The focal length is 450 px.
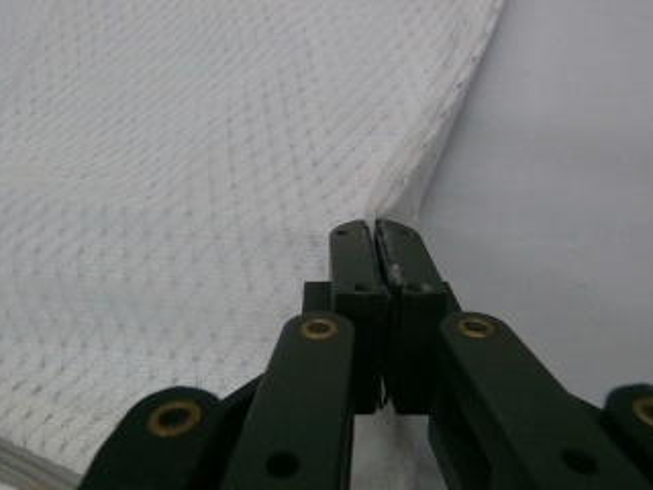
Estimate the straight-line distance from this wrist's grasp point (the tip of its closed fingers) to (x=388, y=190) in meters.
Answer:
0.022

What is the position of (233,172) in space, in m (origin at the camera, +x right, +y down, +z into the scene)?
(-0.031, -0.024, 0.150)

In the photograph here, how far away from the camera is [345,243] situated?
9.5cm

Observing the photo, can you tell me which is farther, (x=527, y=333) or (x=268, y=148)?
(x=268, y=148)

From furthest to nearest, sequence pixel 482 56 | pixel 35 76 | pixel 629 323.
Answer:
pixel 35 76 > pixel 482 56 > pixel 629 323

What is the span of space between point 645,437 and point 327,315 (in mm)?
46

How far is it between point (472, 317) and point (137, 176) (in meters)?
0.131

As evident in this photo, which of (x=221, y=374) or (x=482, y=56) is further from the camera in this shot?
(x=482, y=56)

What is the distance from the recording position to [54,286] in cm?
14.1

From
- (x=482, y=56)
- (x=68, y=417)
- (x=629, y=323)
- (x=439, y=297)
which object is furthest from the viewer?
(x=482, y=56)

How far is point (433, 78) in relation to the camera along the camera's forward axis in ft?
0.491

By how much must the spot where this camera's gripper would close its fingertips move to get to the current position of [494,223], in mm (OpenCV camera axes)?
(33, -12, 10)

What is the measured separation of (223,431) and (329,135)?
111 millimetres

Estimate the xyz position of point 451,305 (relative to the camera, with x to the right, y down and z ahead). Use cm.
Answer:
(2.3, 1.1, 8.0)

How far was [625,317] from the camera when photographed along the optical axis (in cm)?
10.4

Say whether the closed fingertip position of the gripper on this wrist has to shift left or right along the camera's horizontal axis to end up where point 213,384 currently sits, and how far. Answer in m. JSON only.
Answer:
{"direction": "left", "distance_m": 0.040}

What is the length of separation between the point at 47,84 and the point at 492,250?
0.639ft

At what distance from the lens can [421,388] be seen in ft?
0.256

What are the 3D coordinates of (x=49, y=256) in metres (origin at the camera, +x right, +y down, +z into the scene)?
(-0.089, 0.004, 0.146)

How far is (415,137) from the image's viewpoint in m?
0.139

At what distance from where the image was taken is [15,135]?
18.6 cm

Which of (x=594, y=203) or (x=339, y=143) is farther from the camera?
(x=339, y=143)

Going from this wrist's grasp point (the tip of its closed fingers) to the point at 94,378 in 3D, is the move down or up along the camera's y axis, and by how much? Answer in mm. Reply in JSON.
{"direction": "down", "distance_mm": 32}

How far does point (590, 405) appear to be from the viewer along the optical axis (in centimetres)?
6.0

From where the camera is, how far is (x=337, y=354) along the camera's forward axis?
0.213 ft

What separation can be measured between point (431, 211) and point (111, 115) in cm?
13.3

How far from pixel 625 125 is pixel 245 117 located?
0.402 ft
